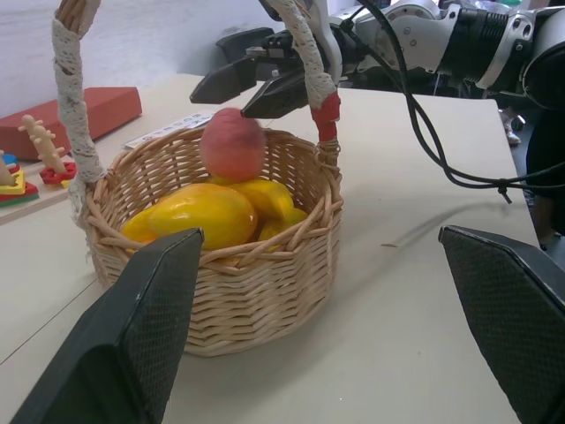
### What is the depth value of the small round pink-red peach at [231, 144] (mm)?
About 297 millimeters from the camera.

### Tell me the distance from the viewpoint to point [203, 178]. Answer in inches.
Point [203, 178] sits about 14.1 inches away.

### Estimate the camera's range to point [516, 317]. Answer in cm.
7.0 centimeters.

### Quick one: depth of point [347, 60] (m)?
Close to 0.291 meters.

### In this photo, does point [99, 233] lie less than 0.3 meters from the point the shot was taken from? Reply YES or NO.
YES

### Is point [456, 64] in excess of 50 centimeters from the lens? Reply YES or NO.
NO

